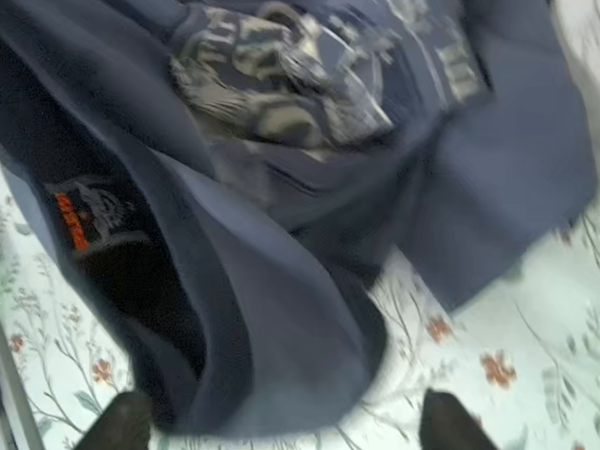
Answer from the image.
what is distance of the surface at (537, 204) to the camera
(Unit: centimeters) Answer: 28.7 centimeters
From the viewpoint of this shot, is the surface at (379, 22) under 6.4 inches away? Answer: nope
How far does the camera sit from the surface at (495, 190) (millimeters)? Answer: 297 millimeters
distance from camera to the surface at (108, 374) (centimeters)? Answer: 37.9 centimeters
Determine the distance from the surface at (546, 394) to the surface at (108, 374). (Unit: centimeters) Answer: 28.8 centimeters
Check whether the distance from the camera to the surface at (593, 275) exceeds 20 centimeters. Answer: yep
